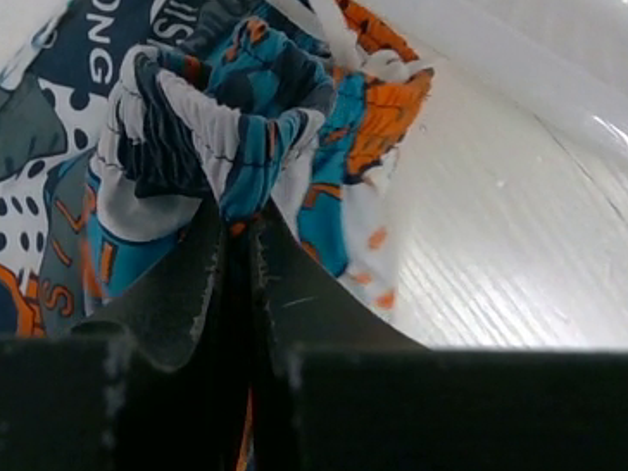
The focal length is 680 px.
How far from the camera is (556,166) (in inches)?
10.19

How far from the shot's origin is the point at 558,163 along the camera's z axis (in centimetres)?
25.9

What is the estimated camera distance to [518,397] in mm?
37

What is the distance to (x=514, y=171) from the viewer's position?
0.860 feet

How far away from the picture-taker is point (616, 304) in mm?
264

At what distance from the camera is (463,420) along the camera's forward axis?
1.55 inches

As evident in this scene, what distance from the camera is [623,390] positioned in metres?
0.04

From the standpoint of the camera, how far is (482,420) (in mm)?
38
